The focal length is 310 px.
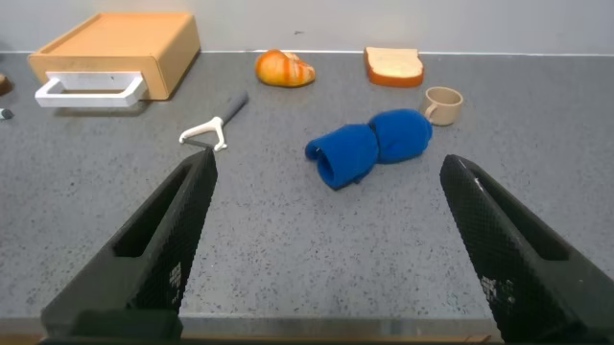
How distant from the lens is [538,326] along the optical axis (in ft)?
0.222

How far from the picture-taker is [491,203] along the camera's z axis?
89 millimetres

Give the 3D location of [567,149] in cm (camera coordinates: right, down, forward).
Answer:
(35.9, -3.5, 42.1)

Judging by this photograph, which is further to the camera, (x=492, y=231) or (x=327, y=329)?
(x=327, y=329)

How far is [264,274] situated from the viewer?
0.292 metres

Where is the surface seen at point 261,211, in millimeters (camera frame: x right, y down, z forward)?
(-48, 40, 348)

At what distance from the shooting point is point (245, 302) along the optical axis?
10.72 inches

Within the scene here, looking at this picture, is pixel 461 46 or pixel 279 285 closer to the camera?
pixel 279 285

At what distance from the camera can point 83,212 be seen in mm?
347

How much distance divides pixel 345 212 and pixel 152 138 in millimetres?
298

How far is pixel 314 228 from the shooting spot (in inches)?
12.98

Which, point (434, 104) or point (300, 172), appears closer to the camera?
point (300, 172)

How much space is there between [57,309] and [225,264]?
24.5 cm

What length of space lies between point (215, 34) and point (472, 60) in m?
0.533

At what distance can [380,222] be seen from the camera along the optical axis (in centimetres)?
33.4

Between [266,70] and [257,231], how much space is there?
0.319 metres

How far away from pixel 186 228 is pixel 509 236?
0.090 metres

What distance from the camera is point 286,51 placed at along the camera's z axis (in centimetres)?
66.6

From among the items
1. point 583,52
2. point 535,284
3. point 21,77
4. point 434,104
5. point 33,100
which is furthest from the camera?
point 583,52

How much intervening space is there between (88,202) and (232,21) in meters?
0.452

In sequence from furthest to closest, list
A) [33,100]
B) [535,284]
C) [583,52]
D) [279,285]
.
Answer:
[583,52] → [33,100] → [279,285] → [535,284]

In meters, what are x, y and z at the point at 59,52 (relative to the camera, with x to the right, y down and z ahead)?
(-0.389, -0.196, 0.487)

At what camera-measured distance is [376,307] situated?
26.9 cm
